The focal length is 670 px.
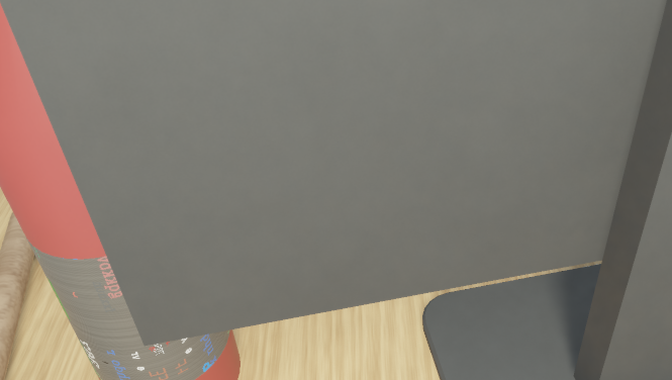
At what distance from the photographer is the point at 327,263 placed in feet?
1.069

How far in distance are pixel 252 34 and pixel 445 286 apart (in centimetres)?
17.3

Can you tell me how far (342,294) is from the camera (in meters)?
0.341

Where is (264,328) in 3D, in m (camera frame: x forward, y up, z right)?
(0.488, -0.101, -0.052)

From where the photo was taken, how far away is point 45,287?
1.773 ft

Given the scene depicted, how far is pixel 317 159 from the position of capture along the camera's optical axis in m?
0.287

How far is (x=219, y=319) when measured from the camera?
33.8cm

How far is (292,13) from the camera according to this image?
0.245m

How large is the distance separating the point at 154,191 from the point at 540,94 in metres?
0.169

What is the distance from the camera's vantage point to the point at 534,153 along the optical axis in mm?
304

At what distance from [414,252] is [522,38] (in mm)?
118

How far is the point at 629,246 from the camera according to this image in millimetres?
326

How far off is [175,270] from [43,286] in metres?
0.280

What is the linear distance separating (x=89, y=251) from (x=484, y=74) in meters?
0.204

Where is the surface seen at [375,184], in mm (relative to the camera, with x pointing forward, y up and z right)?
(301, 2, 18)

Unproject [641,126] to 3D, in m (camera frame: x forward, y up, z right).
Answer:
(0.298, 0.029, 0.138)

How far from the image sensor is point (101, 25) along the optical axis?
0.237 meters
